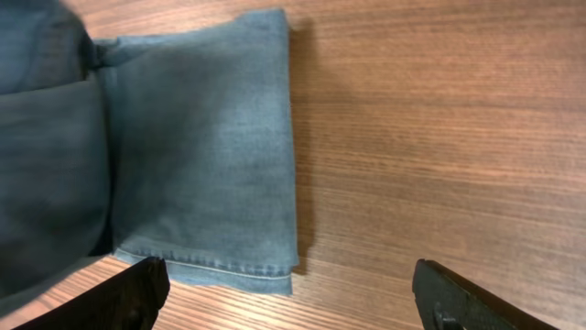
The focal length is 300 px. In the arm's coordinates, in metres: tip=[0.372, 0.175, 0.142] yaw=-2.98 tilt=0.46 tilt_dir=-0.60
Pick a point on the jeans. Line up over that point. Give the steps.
Jeans: at (147, 161)
Where the gripper would land: (355, 187)
Offset right in the picture ≈ -0.189 m
Offset up in the picture ≈ 0.016 m
Picture right, in the arm's axes = (cos(yaw), sin(yaw)) = (cos(-2.98), sin(-2.98)) = (-0.987, -0.161)
Picture up, in the arm's axes = (-sin(yaw), cos(yaw)) = (0.161, -0.987)
Move = offset right · picture right + offset up · picture up = -0.189 · (-0.987, -0.161) + 0.016 · (0.161, -0.987) = (0.189, 0.015) m
Target = tip + move = (0.372, 0.175) + (0.189, 0.015) = (0.561, 0.190) m
Distance to move = √(0.189² + 0.015²) = 0.190 m
Lined up before the move (within 0.02 m)? 0.190 ≥ 0.02, so no
